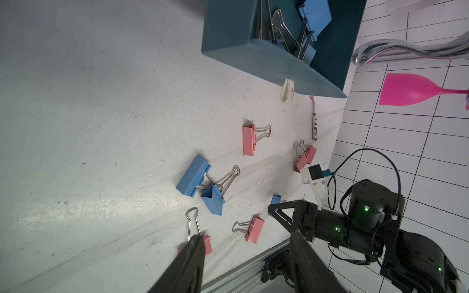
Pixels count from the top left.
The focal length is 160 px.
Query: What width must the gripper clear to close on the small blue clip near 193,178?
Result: Around 2.7 cm.
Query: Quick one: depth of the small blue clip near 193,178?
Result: Around 22.9 cm.
